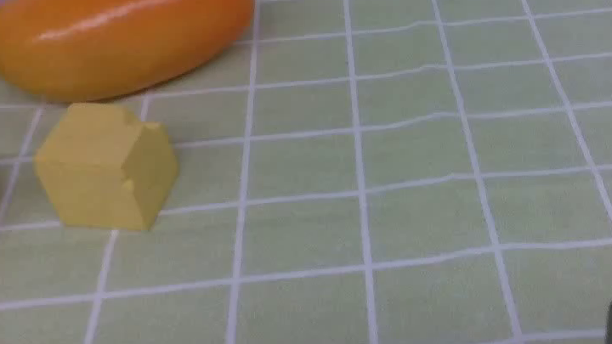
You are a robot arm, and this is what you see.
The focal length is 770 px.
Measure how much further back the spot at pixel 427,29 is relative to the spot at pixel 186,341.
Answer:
Roughly 126 mm
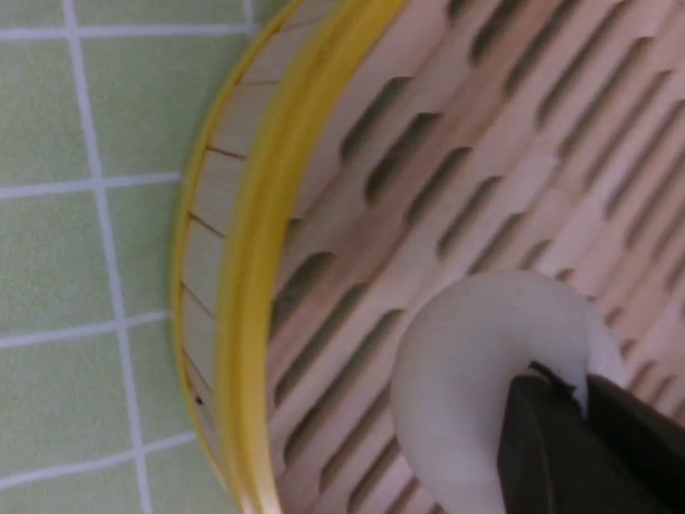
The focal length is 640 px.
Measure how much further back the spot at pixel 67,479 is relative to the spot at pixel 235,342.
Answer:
Roughly 48 mm
